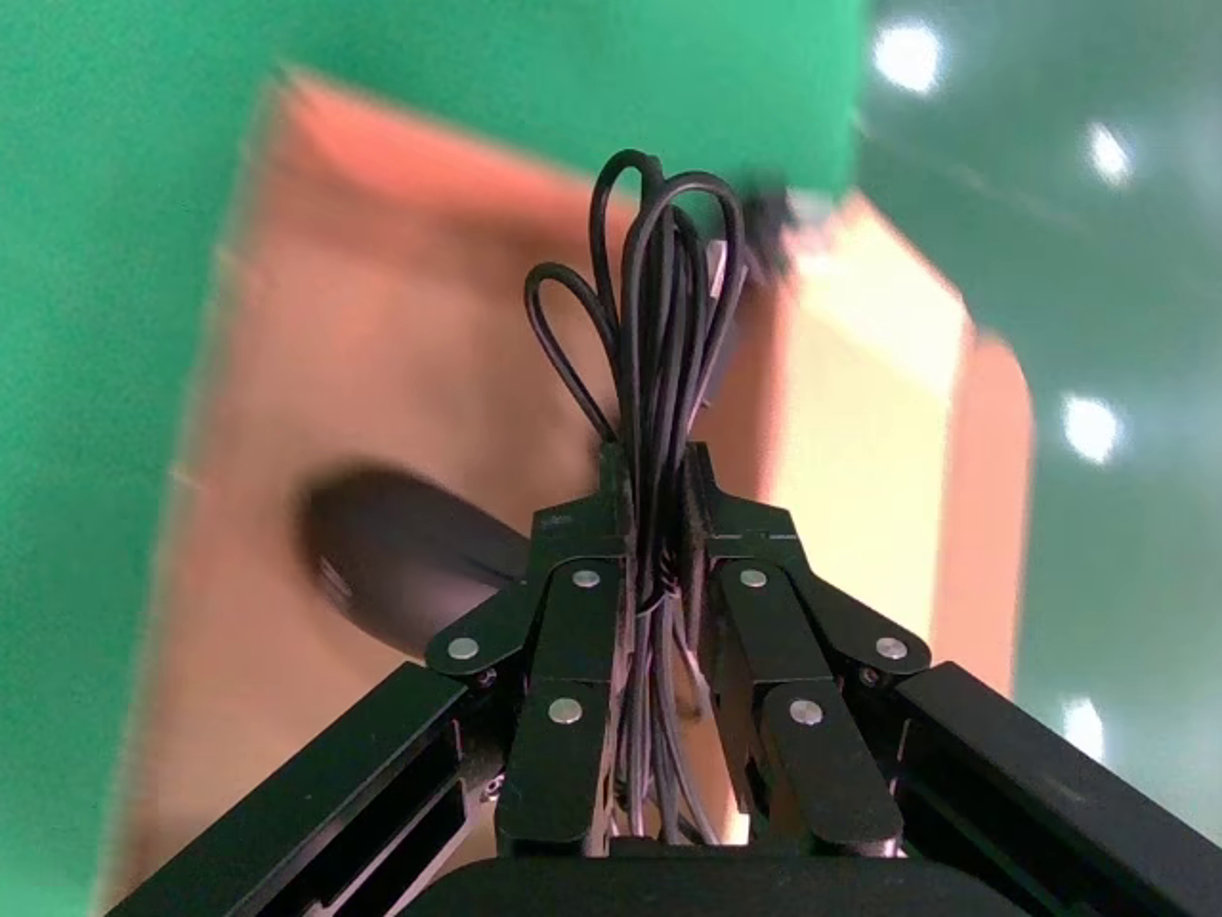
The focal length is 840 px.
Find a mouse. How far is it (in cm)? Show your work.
Location: (413, 554)
Endpoints: (360, 627), (440, 486)
Span in the image = √((440 − 360)² + (627 − 486)²) = 162 px
True span ≈ 5.3 cm
Distance from the camera = focal length × true span / span in the image = 840 × 5.3 / 162 = 27.5 cm
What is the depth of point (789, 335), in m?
0.323
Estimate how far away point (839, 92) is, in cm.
40.5
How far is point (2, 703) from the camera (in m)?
0.229
